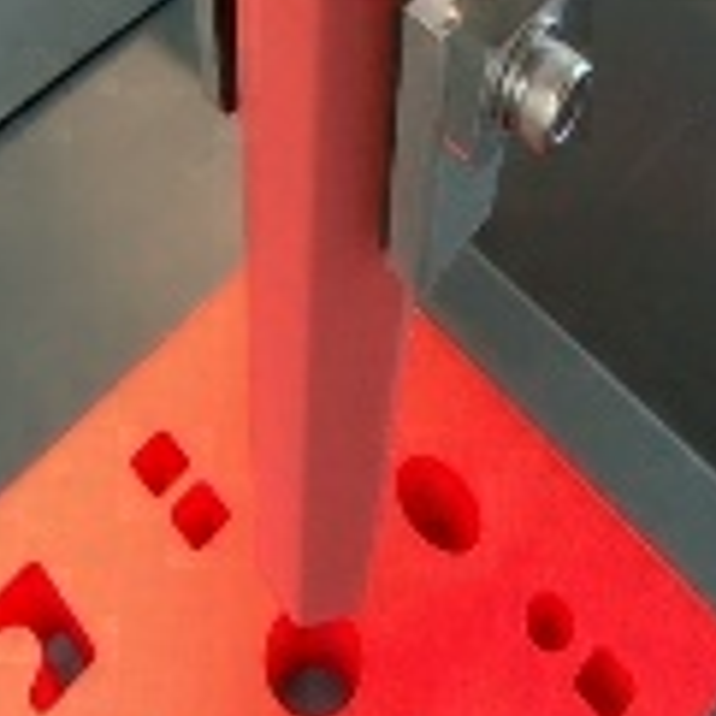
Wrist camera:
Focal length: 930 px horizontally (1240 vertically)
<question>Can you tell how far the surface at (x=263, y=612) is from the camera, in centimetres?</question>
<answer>about 34.4 cm</answer>
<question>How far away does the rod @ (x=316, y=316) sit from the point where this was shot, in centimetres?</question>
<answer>about 15.0 cm</answer>
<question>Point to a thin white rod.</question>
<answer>This photo doesn't show any thin white rod.</answer>
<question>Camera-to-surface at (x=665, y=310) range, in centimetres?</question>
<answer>about 42.0 cm</answer>
